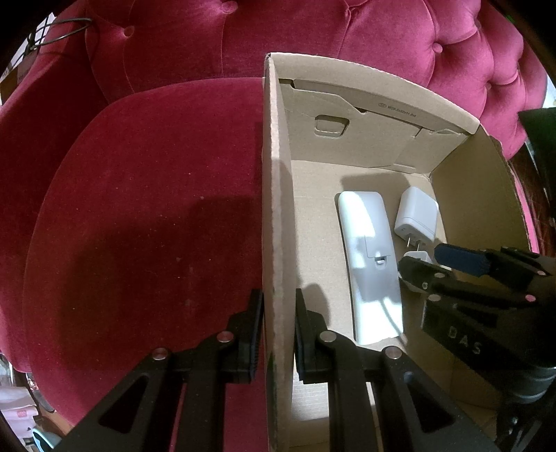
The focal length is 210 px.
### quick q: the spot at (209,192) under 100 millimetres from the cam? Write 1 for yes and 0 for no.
0

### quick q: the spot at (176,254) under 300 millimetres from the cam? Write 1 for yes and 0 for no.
1

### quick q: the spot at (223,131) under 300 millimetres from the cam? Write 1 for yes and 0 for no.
1

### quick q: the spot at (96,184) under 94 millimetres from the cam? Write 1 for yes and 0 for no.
0

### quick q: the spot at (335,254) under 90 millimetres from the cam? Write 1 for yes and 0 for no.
0

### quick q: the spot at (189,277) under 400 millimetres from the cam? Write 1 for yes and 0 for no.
1

